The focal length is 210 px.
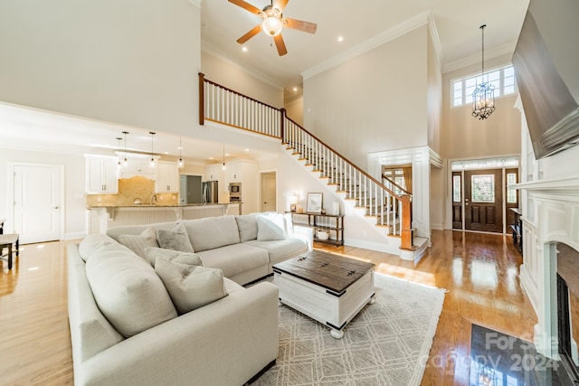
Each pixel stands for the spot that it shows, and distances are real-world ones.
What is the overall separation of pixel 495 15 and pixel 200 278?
25.0 feet

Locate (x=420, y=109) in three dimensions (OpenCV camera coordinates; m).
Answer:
(3.06, -1.95, 5.02)

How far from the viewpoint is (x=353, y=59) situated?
6.12m

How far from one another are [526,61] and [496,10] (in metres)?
5.10

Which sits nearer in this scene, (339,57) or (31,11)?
(31,11)

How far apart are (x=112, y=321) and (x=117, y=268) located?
10.5 inches

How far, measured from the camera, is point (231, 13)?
4879 millimetres

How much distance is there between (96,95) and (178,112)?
3.97ft

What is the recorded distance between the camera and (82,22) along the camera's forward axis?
319 cm

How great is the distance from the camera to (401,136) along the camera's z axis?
17.4 feet

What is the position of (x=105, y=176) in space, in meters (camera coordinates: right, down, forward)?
(-5.34, -0.47, 6.21)

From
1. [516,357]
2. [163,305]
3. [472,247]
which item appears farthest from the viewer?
[472,247]

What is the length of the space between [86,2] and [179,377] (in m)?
5.06

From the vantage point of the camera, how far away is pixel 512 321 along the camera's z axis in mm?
2105

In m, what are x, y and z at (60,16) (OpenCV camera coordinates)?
(-3.24, -2.49, 3.02)

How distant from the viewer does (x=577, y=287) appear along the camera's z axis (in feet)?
4.46

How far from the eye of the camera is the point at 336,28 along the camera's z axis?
5.29m

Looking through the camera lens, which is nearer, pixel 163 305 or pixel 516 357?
pixel 163 305

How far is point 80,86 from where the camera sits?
3158 mm

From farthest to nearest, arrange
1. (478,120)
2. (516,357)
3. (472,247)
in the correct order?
(478,120)
(472,247)
(516,357)

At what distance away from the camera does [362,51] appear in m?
5.92

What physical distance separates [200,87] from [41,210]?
5249mm

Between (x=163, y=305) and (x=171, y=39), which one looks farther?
(x=171, y=39)
